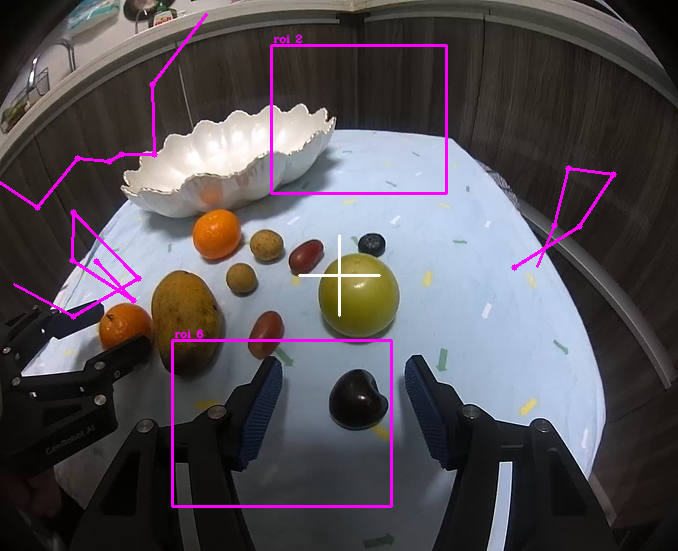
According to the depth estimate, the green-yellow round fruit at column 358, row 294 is 133 mm from the camera.
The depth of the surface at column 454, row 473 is 100 mm.
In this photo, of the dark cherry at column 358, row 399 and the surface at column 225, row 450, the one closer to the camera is the surface at column 225, row 450.
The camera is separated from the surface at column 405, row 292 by 177 mm.
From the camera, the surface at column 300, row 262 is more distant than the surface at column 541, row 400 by 72 mm.
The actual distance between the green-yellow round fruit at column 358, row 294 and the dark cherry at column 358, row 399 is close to 52 mm.
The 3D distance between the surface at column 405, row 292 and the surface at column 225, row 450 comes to 148 mm.
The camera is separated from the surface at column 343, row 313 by 137 mm.
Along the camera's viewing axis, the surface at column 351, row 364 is 146 mm out.
